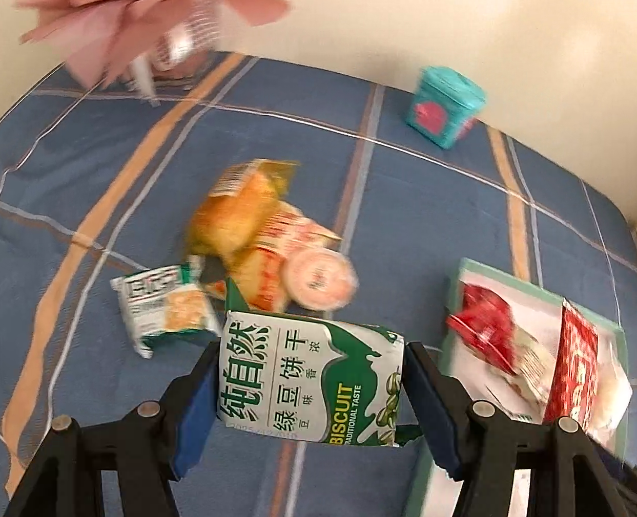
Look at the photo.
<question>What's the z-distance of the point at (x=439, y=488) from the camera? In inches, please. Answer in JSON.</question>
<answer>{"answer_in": 7}</answer>
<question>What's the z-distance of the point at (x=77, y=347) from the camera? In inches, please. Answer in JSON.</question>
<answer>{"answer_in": 7}</answer>
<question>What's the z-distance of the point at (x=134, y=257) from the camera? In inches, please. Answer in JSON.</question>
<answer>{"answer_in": 9}</answer>
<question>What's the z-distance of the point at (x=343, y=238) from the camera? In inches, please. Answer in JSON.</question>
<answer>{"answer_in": 11}</answer>
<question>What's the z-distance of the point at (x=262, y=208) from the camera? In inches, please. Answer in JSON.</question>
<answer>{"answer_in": 9}</answer>
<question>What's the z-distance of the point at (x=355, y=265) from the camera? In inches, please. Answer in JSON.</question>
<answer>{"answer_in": 10}</answer>
